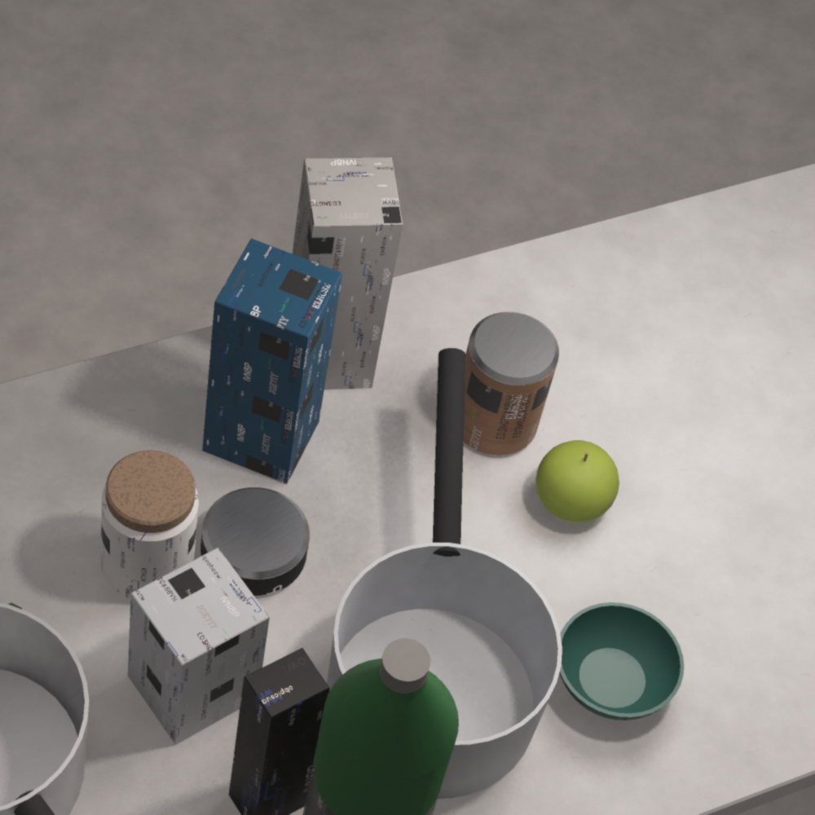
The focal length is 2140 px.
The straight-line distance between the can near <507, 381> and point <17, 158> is 1.25 meters.
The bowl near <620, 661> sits 1.69 meters from the camera.
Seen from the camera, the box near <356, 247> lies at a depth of 1.66 meters.
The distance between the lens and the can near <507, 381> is 1.71 meters.
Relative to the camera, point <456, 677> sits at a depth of 1.67 meters.
